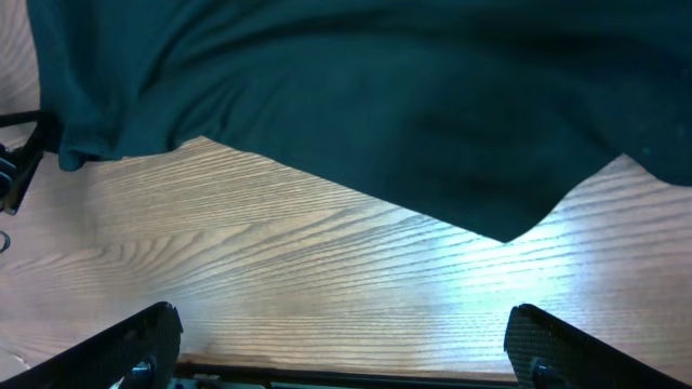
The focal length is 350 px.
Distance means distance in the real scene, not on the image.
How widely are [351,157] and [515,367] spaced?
0.207 m

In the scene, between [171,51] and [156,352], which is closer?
[156,352]

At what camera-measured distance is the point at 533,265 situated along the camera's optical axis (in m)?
0.277

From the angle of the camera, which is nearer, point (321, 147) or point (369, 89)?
point (369, 89)

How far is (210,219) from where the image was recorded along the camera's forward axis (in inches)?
14.77

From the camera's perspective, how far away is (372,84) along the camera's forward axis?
0.250 metres

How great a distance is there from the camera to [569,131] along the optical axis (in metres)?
0.226

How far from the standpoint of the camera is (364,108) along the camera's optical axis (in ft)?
0.852

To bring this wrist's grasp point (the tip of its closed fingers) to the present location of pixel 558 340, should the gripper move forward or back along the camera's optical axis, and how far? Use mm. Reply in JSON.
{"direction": "back", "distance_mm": 21}

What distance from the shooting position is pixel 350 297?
355 mm

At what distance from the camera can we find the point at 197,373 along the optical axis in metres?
0.484

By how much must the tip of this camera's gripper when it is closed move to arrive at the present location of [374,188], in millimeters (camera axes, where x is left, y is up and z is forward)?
(-26, 39, 191)

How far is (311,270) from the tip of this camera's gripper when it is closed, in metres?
0.267

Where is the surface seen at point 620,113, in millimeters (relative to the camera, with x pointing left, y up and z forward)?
(-162, 46, 203)

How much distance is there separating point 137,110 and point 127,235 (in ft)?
0.638

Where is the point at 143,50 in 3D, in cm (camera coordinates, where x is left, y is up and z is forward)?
(17.6, 12.6, 30.6)

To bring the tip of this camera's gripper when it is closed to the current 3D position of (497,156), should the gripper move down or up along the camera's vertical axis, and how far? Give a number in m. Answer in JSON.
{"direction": "up", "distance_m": 0.061}

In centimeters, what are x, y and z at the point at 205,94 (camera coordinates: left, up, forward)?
(11.5, 8.3, 29.3)

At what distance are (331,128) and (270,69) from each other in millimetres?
65

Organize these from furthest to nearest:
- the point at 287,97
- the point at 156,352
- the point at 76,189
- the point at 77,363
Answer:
the point at 76,189, the point at 287,97, the point at 156,352, the point at 77,363

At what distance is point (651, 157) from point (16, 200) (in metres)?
0.527

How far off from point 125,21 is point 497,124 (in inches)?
12.48

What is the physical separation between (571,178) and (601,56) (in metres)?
0.078

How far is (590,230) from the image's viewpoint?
9.94 inches

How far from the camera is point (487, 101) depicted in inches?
9.19

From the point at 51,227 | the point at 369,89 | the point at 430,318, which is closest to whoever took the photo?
the point at 369,89

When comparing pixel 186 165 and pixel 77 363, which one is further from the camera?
pixel 186 165
